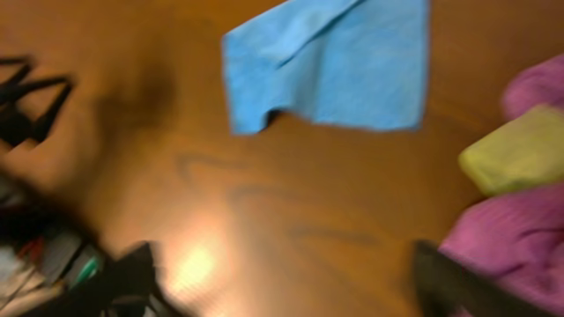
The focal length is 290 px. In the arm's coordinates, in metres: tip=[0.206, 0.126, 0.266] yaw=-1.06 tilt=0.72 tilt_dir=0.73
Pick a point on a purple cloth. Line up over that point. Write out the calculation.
Purple cloth: at (504, 241)
Spot straight below the gripper: (322, 244)
Error right in the image ≈ 0.198 m
Error up in the image ≈ 0.006 m
Image right, in the arm's axes = (cos(yaw), sin(yaw)) = (cos(-1.06), sin(-1.06)) = (0.489, -0.872)
Image up, in the arm's axes = (-sin(yaw), cos(yaw)) = (0.872, 0.489)
Move = error right × image right + error up × image up = 0.198 × (0.489, -0.872) + 0.006 × (0.872, 0.489) = (0.102, -0.170) m
New position = tip + move = (0.206, 0.126) + (0.102, -0.170) = (0.308, -0.044) m
Distance to move = √(0.102² + (-0.170)²) = 0.198 m
Lined up before moving (within 0.02 m)? 0.198 ≥ 0.02, so no
